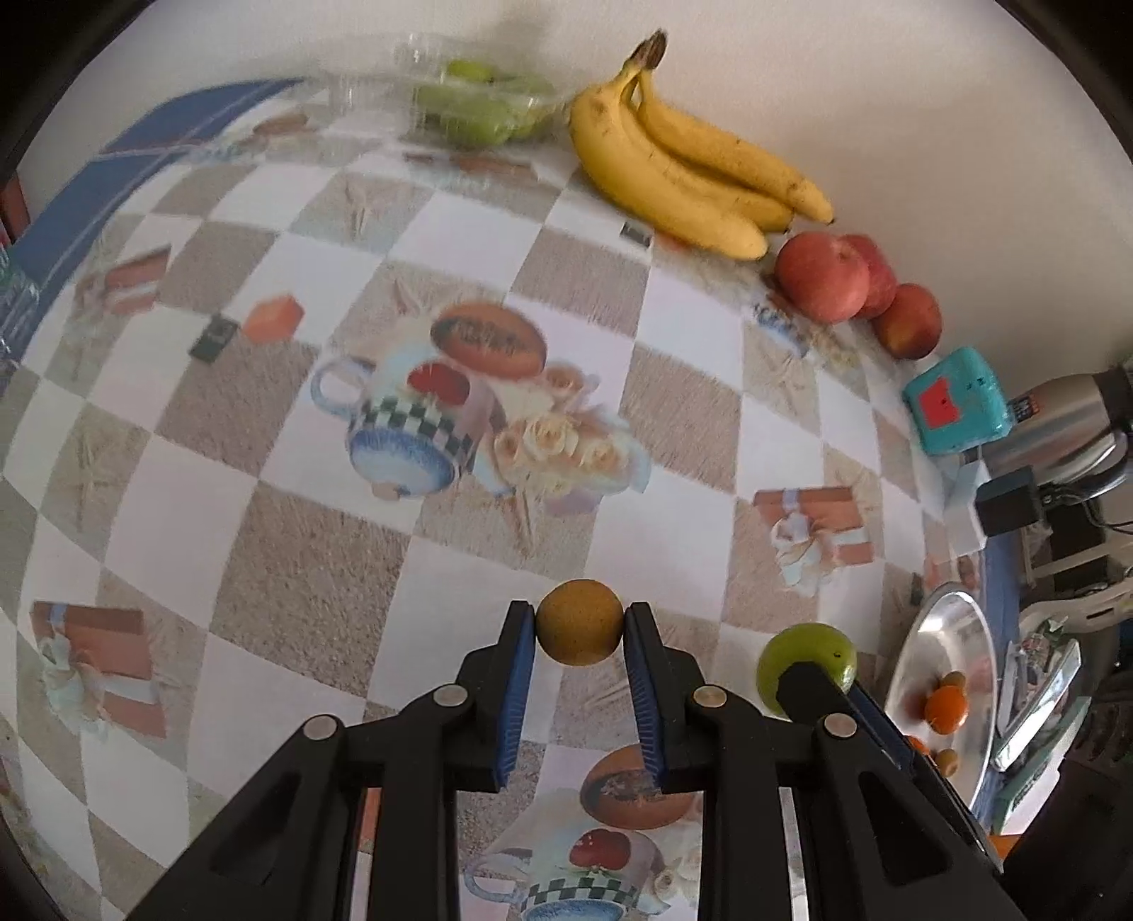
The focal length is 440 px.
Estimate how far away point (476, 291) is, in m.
0.187
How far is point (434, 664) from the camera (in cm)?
13.8
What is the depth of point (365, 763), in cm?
6.0
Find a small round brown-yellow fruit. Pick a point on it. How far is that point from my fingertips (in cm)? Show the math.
Where the fingertips would meet: at (573, 612), depth ≈ 13.1 cm
Small round brown-yellow fruit: at (579, 620), depth ≈ 11.1 cm
Forward = object depth − fingertip depth = 11.1 − 13.1 = -2.0 cm
Right of the fingertips ≈ 0.2 cm
Down from the fingertips ≈ -0.3 cm
Total distance = √(forward² + right² + down²) = √((-2.0)² + 0.2² + (-0.3)²) = 2.0 cm
